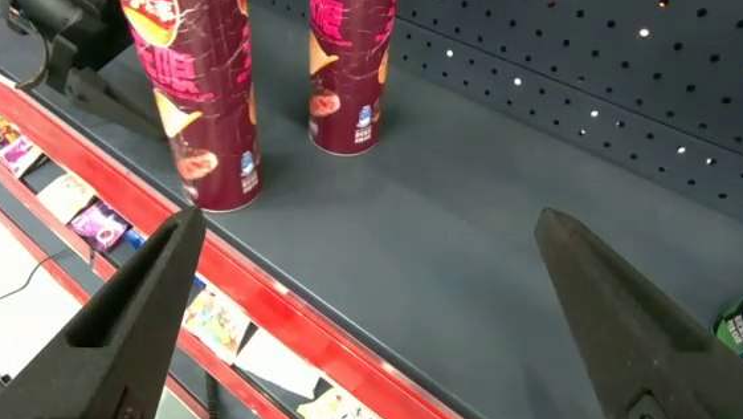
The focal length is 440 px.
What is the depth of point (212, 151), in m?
0.291
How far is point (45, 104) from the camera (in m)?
0.423
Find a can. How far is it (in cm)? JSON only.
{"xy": [352, 21], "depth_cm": 29.4}
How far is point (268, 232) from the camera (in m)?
0.333
